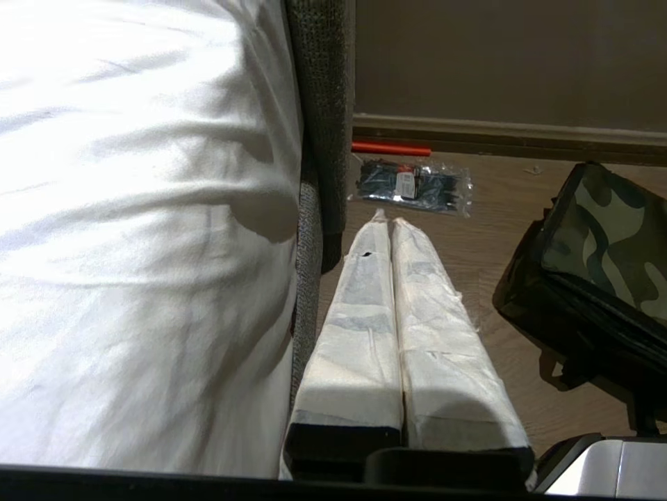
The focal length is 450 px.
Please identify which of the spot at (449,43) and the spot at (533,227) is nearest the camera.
spot at (449,43)
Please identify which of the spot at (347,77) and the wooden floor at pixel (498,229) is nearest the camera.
spot at (347,77)
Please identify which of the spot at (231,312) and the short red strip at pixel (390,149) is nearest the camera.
spot at (231,312)
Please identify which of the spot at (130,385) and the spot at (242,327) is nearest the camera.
spot at (130,385)
